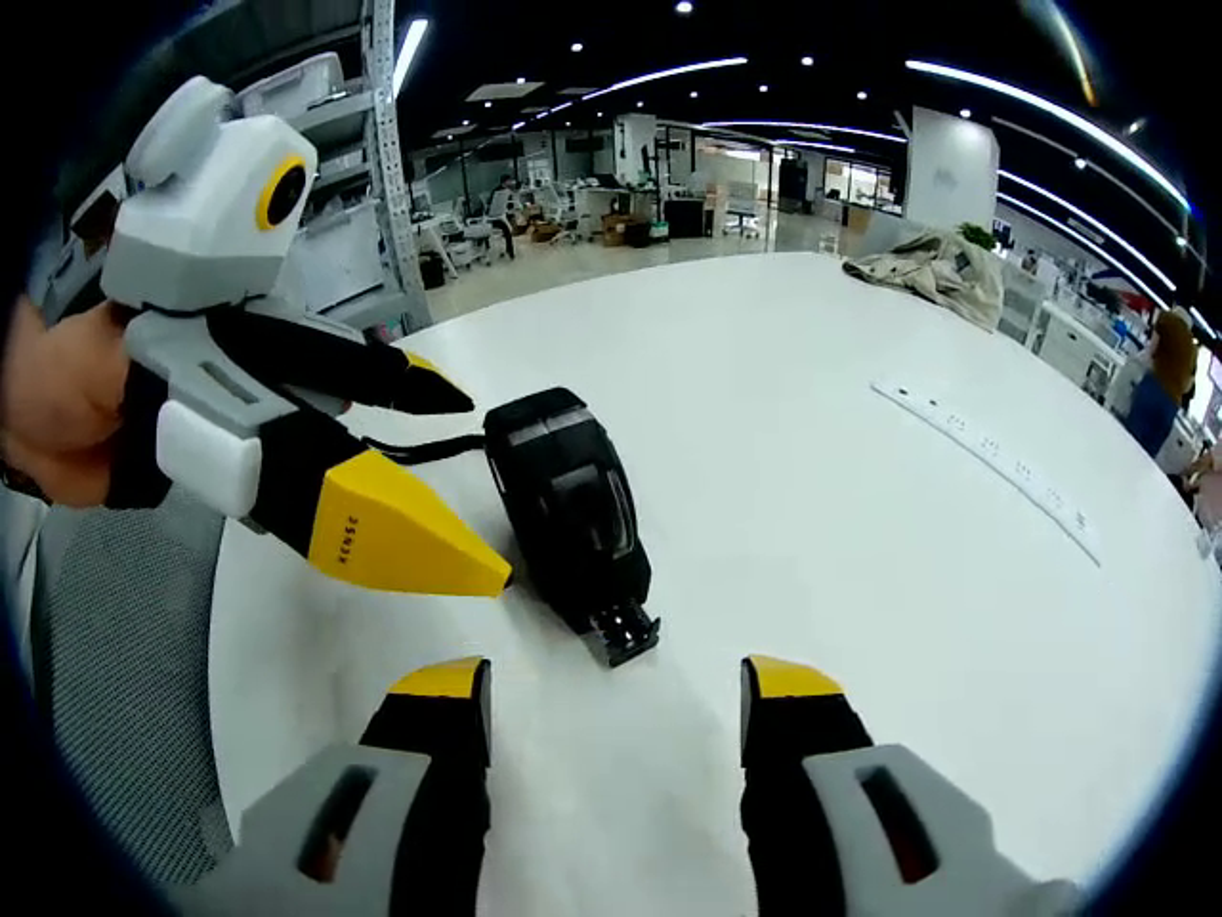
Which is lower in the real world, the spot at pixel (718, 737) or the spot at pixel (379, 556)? the spot at pixel (718, 737)
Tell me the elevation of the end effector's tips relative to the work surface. 4.2 centimeters
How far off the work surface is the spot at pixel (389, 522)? 11.7 centimeters
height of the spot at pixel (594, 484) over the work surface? 7.1 centimeters
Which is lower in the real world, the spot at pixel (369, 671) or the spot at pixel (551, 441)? the spot at pixel (369, 671)
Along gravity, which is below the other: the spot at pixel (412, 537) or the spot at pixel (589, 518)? the spot at pixel (589, 518)
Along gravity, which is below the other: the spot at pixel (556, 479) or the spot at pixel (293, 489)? the spot at pixel (556, 479)
